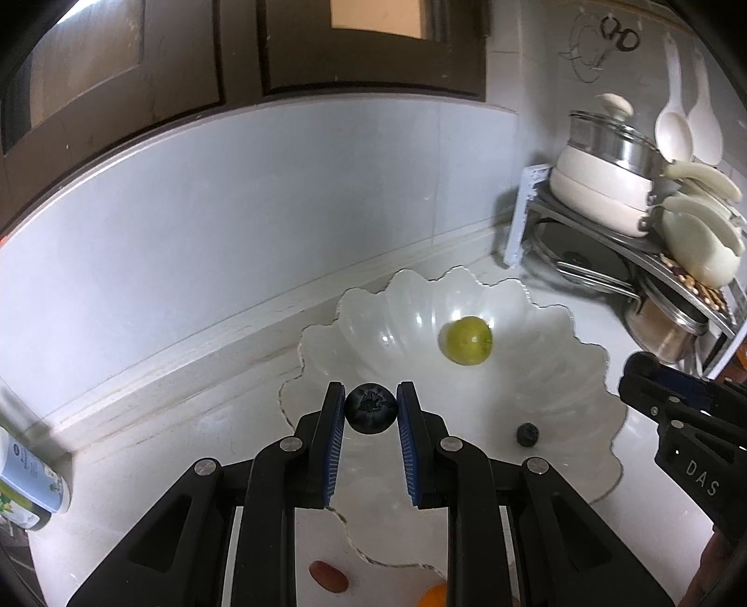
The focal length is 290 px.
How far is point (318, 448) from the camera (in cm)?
7.7
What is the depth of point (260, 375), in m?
0.290
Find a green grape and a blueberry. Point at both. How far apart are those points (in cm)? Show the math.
Green grape: pixel (466, 340), depth ≈ 25.8 cm
Blueberry: pixel (371, 409), depth ≈ 11.1 cm
Gap across the image ≈ 9.1 cm
Depth gap = 25.8 - 11.1 = 14.7 cm
Total distance = sqrt(gap across the image^2 + depth gap^2) = sqrt(9.1^2 + 14.7^2) = 17.3 cm
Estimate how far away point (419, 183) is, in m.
0.308
